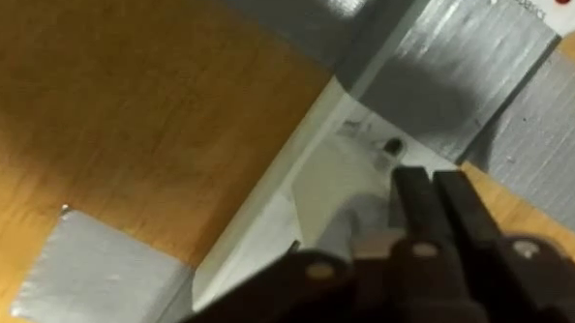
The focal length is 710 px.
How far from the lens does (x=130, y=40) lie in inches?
8.84

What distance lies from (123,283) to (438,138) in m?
0.123

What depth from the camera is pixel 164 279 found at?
25.5cm

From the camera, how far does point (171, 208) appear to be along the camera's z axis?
246 millimetres

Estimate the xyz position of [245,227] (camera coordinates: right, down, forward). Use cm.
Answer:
(-1.3, 2.1, 22.8)

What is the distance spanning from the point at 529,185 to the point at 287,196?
91 millimetres

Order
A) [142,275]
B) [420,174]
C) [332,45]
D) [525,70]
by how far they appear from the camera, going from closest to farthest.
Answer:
[420,174] < [525,70] < [332,45] < [142,275]

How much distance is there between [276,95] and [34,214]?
9.1 centimetres

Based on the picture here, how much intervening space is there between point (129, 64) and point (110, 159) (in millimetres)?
33

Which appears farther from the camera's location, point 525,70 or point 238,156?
point 238,156

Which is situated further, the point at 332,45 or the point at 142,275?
the point at 142,275

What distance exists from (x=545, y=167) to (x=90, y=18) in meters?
0.160

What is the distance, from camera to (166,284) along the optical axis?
25.6 centimetres

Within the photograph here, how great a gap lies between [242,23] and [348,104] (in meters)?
0.044

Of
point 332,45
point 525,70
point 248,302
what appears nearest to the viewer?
point 248,302

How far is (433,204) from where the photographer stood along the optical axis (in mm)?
147

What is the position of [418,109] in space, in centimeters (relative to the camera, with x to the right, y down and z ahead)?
(3.9, -1.5, 21.0)

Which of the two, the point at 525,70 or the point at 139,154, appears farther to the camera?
the point at 139,154

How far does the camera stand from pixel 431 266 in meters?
0.115

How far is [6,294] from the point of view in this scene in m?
0.253

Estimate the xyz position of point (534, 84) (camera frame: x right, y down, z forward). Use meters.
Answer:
(0.083, -0.026, 0.237)

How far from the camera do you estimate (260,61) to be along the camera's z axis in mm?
230

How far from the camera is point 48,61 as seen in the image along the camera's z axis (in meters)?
0.225
